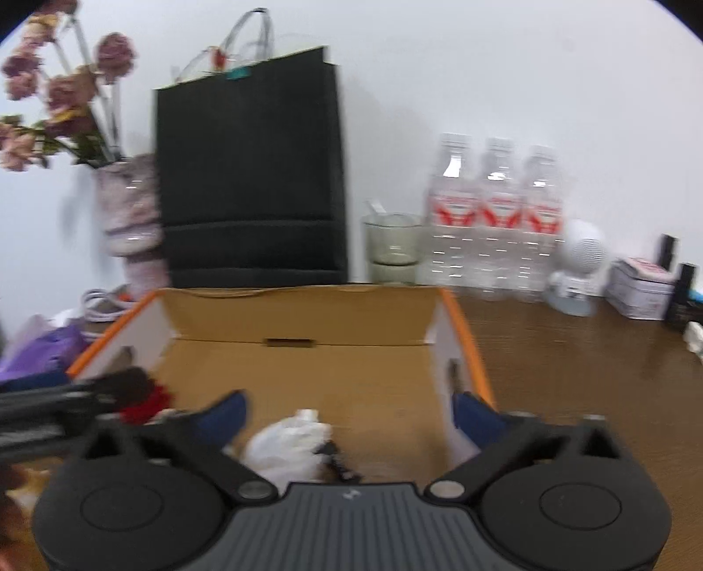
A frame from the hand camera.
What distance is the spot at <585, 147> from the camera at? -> Around 34.1 cm
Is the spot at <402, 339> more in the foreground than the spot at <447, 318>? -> No
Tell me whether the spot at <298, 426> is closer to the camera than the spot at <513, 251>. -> Yes
